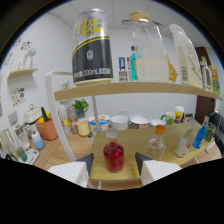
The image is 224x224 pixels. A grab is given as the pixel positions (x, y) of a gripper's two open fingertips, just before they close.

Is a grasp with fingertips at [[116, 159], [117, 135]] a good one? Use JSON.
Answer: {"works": true}

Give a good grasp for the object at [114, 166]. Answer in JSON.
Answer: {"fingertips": [[101, 151], [122, 140]]}

